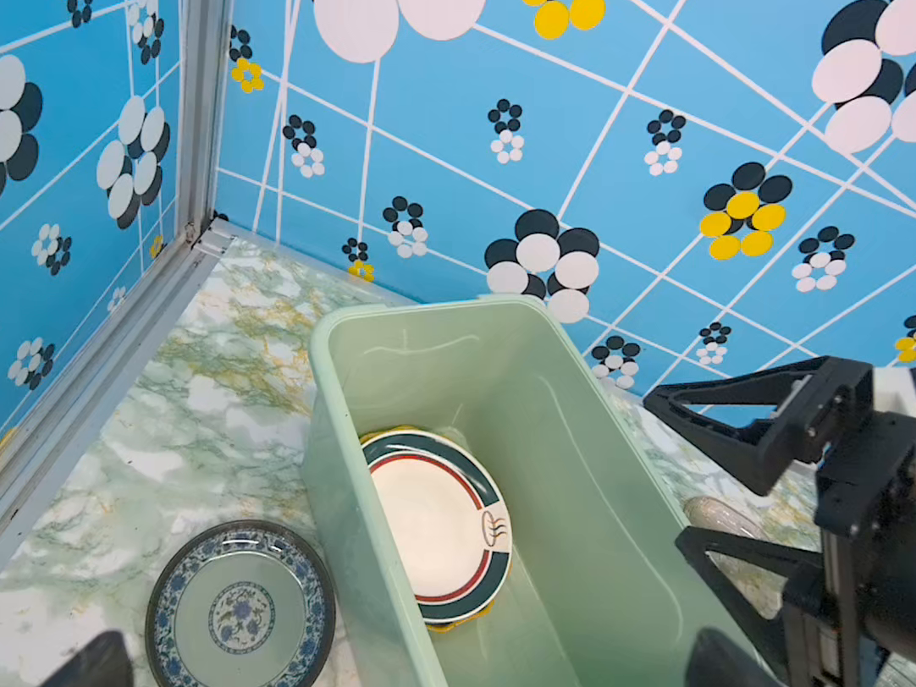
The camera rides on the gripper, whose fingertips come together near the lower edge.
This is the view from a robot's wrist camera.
distance gripper fingertips→the blue patterned plate at pixel (244, 611)? Tell me briefly.
The gap is 44.9 cm.

